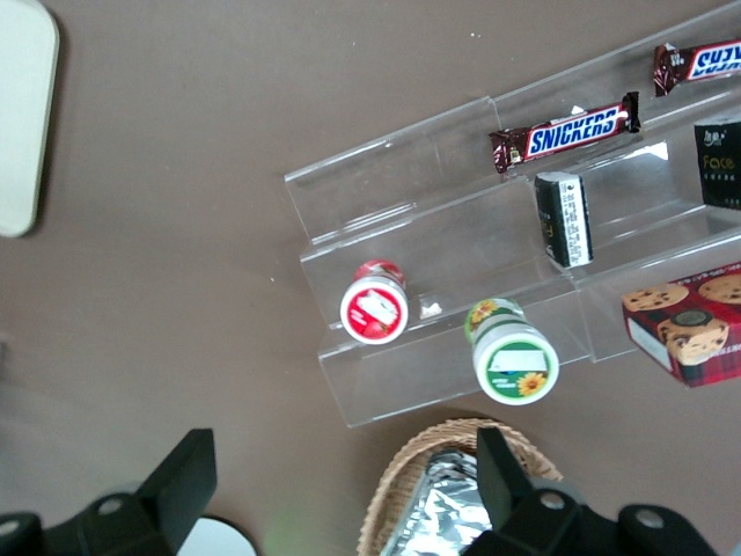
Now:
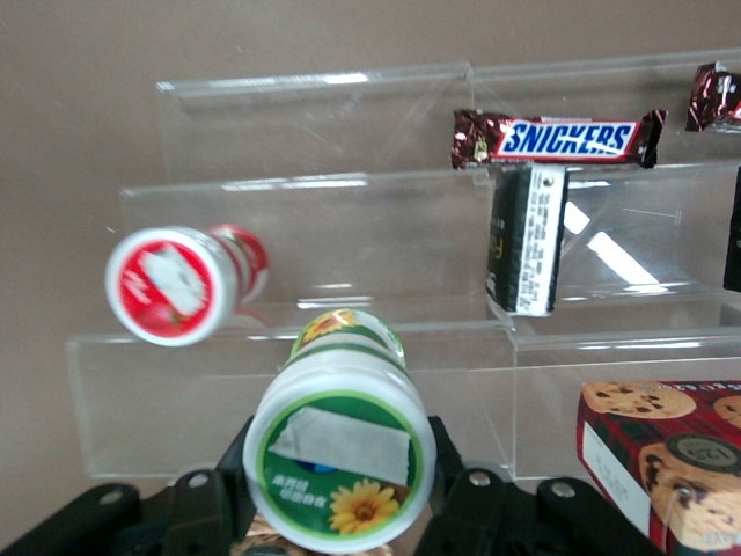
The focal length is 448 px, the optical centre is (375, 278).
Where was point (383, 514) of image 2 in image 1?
[540, 384]
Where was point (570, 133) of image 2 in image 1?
[574, 127]
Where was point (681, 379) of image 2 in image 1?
[681, 276]
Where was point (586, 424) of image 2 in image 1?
[629, 318]
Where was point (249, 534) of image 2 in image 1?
[429, 446]
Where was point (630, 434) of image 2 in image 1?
[652, 319]
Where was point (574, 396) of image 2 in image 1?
[619, 304]
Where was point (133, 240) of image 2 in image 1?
[350, 292]
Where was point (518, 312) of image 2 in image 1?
[571, 265]
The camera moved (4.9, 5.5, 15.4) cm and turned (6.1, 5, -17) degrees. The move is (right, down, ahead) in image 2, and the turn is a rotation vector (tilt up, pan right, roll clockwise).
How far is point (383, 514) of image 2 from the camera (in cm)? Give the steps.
Same point in image 1: (540, 384)
Lens distortion: small
Without the rotation = (540, 384) rotated by (-6.1, -5, 17) degrees = (457, 471)
Disparity in x = 457 - 383 = 74 px
Pixels from centre = 457 - 375 = 82 px
Depth = (focal length × move right - pixels from centre × move ahead) / disparity = (448 × 4.9 - 82 × 15.4) / 74 = (2195.2 - 1262.8) / 74 = 932.4 / 74 = 12.6 cm
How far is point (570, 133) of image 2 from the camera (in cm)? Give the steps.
Same point in image 1: (574, 127)
Lens distortion: small
Without the rotation = (574, 127) rotated by (-6.1, -5, 17) degrees = (552, 237)
Disparity in y = 237 - 133 = 104 px
Pixels from centre = 237 - 278 = -41 px
Depth = (focal length × move down - pixels from centre × move ahead) / disparity = (448 × 5.5 - (-41) × 15.4) / 104 = (2464 - (-631.4)) / 104 = 3095.4 / 104 = 29.8 cm
